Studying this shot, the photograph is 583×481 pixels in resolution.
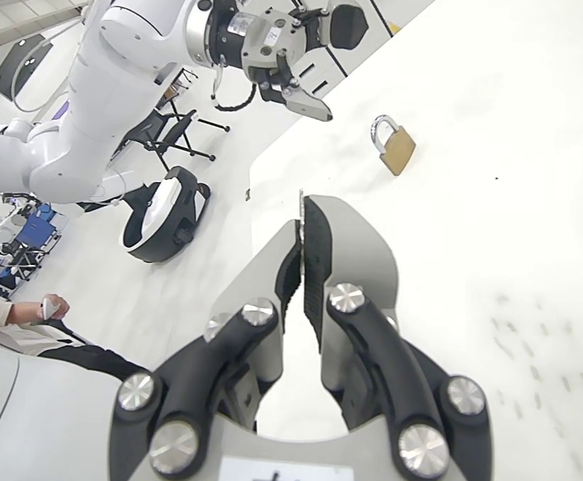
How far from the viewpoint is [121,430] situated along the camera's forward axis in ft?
0.217

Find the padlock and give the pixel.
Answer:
(394, 146)

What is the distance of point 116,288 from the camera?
3144 millimetres

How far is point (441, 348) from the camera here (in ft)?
0.788

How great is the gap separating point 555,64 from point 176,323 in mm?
2114

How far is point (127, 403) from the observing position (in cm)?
7.0

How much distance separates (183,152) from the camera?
3887 mm

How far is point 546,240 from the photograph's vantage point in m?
0.231

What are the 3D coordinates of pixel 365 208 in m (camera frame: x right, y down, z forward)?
(0.081, -0.034, 0.376)

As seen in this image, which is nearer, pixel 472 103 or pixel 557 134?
pixel 557 134

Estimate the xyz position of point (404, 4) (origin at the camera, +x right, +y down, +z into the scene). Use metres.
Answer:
(0.852, -1.764, 2.456)

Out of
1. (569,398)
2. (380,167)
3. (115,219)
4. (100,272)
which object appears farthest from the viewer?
(115,219)

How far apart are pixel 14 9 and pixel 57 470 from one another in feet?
23.314

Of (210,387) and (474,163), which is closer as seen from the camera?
(210,387)

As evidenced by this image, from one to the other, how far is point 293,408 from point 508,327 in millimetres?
179

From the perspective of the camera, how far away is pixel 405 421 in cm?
6.3

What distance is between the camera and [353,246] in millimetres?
97

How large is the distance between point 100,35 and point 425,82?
0.389 meters

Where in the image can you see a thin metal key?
(300, 199)
